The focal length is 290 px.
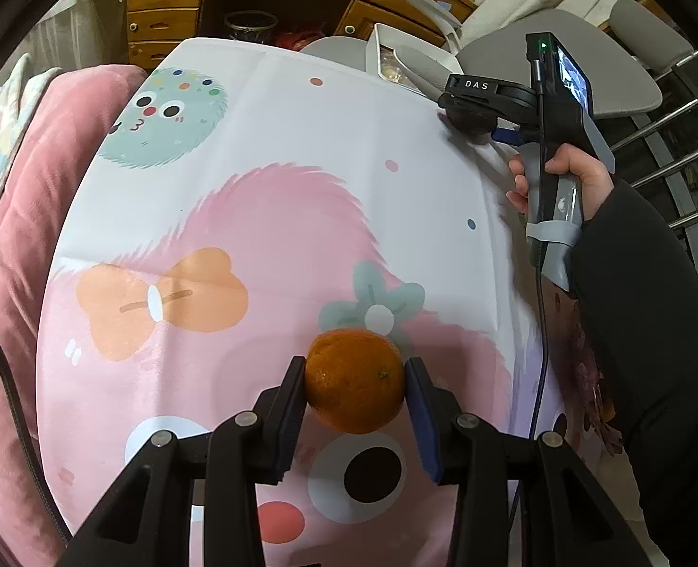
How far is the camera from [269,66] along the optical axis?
21.3cm

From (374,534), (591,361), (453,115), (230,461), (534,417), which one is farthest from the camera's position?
(453,115)

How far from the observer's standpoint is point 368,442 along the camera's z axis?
0.537ft

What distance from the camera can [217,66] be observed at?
0.19m

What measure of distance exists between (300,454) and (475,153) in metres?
0.33

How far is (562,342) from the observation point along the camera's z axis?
0.889 ft

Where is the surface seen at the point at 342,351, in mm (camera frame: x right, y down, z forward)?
(-2, 24, 102)

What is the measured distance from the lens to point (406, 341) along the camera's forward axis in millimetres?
192

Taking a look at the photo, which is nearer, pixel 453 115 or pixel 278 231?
pixel 278 231

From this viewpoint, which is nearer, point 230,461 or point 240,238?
point 230,461

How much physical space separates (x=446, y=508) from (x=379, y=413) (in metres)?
0.16

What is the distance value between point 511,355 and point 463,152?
216 mm

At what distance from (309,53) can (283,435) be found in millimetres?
754

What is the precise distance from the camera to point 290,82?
0.22 meters

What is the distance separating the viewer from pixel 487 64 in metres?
0.49

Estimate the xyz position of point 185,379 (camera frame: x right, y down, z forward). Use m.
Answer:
(-0.090, 0.052, 0.135)

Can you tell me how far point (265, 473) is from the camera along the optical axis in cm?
5.8

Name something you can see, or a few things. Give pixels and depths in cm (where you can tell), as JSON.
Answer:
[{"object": "pink blanket", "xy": [32, 170]}, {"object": "bin", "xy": [387, 58], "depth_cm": 50.5}, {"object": "cartoon-printed cloth", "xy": [259, 198], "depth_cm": 17.8}]
